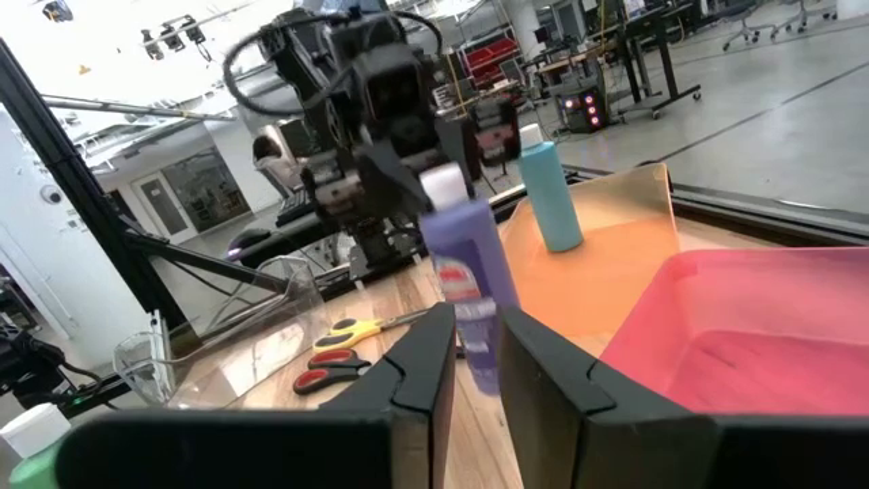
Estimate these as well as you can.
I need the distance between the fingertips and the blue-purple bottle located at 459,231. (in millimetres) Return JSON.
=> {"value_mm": 170}
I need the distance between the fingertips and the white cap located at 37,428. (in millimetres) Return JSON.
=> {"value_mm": 313}
